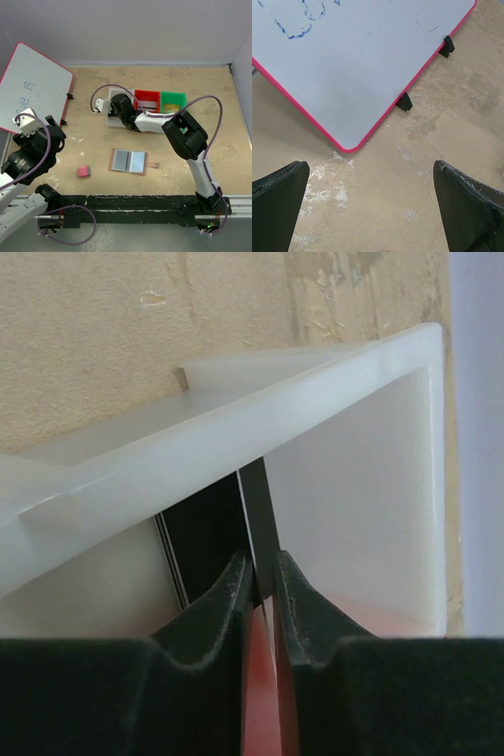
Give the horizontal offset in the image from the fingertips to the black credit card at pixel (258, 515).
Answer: Left 0.1 centimeters.
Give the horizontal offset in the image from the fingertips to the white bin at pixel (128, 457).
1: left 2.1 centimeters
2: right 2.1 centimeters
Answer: 1
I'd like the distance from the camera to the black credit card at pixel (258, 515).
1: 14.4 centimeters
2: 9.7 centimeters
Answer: 1
